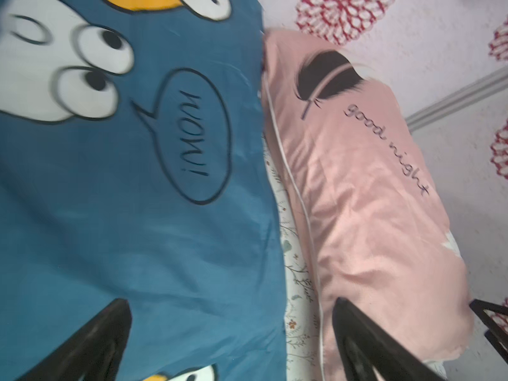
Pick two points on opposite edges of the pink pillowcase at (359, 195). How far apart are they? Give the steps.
Real span ~ 24.0 cm
Edge pixels: (293, 211), (430, 178)
Apparent span = sqrt((430 - 293)**2 + (211 - 178)**2) = 141 px
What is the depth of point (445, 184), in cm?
59.6
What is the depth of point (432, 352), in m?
0.309
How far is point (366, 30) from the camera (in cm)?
41.6
